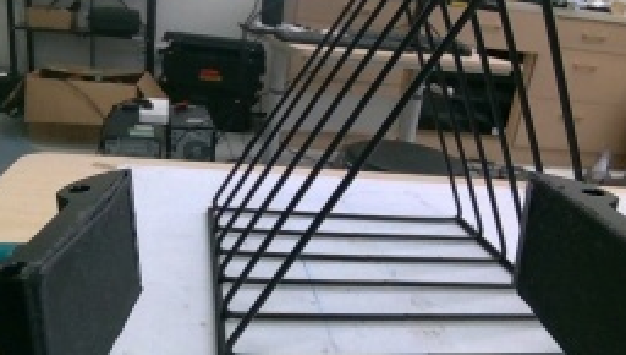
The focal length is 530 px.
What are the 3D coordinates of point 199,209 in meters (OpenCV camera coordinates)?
(-0.082, 0.023, 0.376)

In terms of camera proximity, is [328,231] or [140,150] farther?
[140,150]

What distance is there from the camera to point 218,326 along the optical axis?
24.9 centimetres

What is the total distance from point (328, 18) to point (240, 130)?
2.569ft

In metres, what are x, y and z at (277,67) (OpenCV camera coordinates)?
(-0.133, -0.395, 1.904)

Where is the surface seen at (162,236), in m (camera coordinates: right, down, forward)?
(-0.095, 0.037, 0.329)

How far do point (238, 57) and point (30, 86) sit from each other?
3.391ft

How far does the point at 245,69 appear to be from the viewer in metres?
2.807

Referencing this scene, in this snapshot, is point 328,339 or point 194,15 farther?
point 194,15

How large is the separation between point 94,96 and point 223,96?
2.332 ft

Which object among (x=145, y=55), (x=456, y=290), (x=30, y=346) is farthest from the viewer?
(x=145, y=55)

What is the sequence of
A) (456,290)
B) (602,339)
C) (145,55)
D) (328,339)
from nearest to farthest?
(602,339) → (328,339) → (456,290) → (145,55)

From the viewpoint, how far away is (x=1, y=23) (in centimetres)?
285.0

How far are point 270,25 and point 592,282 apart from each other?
1.862 metres

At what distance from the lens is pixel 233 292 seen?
254 millimetres

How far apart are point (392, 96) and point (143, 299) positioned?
2033mm

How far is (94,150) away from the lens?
2437mm

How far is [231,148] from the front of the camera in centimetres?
271.1

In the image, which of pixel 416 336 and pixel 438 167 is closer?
pixel 416 336

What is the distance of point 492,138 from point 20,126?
8.395 feet

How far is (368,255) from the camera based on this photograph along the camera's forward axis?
1.106 feet

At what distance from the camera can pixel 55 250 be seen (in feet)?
0.223

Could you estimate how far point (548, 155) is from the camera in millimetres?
3134
